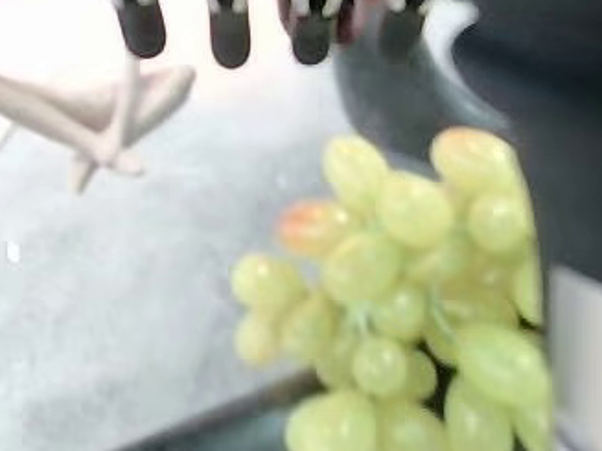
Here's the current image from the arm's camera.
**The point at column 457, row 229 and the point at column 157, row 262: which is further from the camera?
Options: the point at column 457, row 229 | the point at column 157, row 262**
the point at column 157, row 262

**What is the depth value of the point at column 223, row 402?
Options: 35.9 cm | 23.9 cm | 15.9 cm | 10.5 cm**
23.9 cm

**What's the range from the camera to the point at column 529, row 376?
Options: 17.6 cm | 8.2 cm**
17.6 cm

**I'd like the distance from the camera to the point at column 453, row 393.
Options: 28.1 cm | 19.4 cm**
19.4 cm

